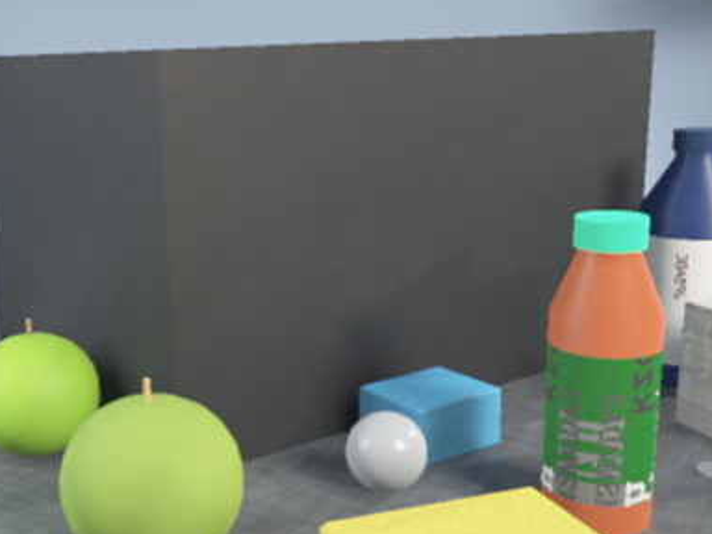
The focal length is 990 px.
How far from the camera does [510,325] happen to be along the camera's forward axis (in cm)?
65.4

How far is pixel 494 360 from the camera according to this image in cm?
65.0

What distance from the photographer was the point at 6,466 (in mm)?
519

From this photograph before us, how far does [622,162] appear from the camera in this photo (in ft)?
2.295

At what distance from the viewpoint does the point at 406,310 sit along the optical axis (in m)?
0.592

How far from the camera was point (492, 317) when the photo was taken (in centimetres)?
64.2

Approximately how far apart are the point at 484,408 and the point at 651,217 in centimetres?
18.4

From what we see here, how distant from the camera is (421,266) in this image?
1.948ft

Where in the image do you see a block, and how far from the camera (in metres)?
(440, 410), 0.529 metres

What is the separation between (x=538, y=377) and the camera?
67.5 cm

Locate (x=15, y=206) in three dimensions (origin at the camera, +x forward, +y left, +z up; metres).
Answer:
(0.630, 0.225, 0.040)

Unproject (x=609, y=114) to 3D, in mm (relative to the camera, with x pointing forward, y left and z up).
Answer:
(682, -163, 100)

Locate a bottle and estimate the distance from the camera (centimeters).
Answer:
(603,379), 44.4 centimeters
